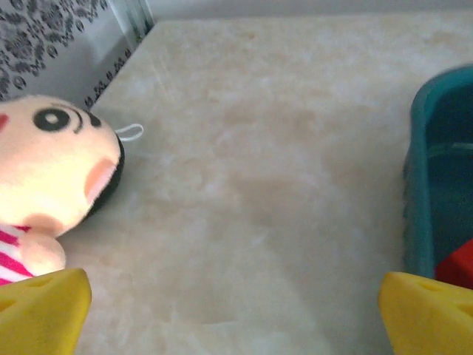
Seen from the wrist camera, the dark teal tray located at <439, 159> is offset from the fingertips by 150 millimetres to the right.
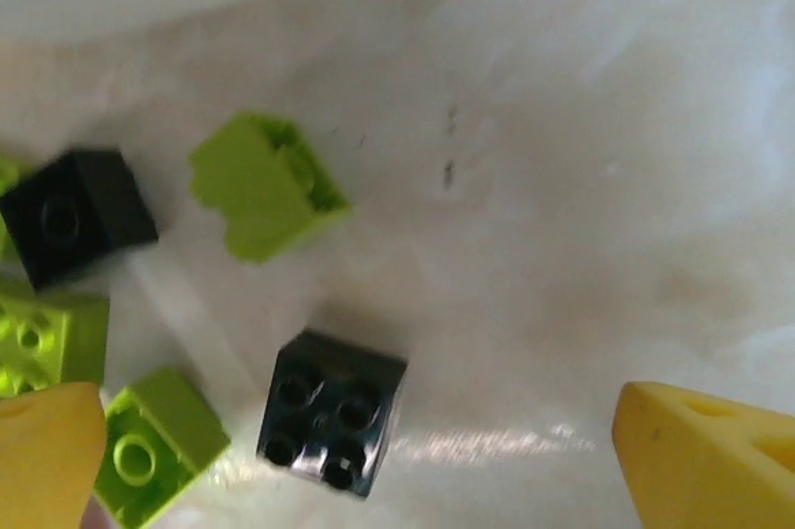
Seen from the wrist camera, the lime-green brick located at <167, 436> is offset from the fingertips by 51 millimetres to the left.
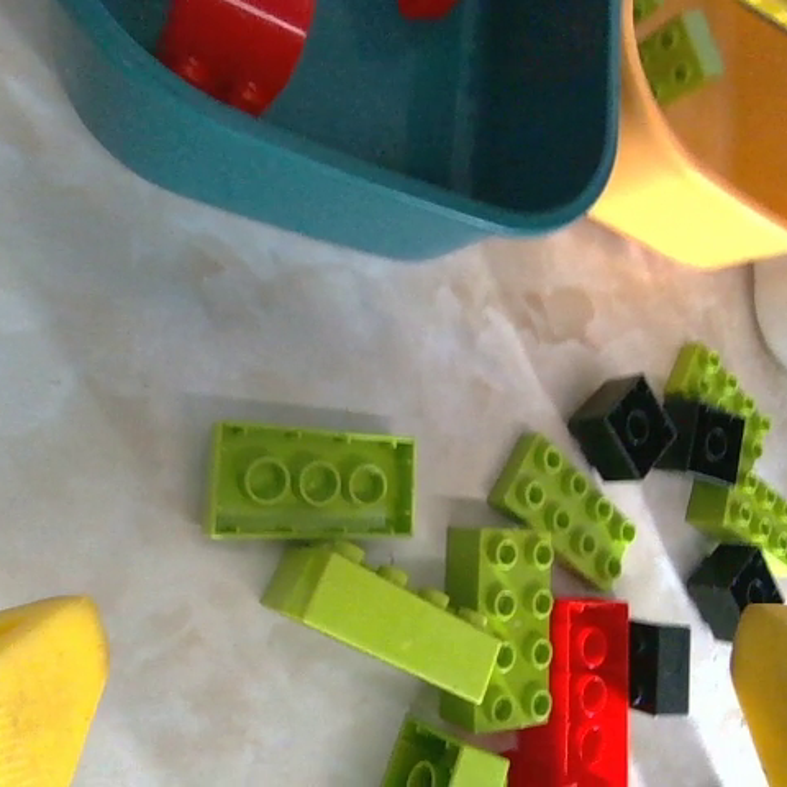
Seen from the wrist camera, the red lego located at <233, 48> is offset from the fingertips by 48 millimetres to the left.
